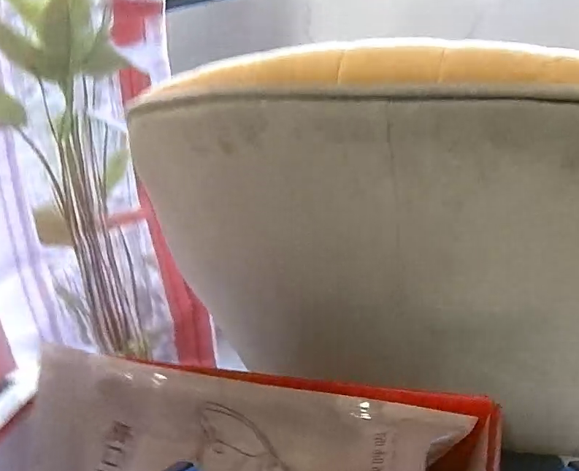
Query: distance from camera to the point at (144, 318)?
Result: Roughly 83.7cm.
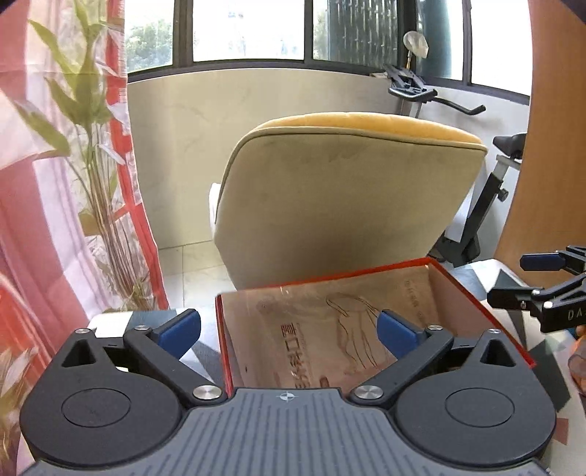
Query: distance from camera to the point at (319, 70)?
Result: Roughly 135.2cm.
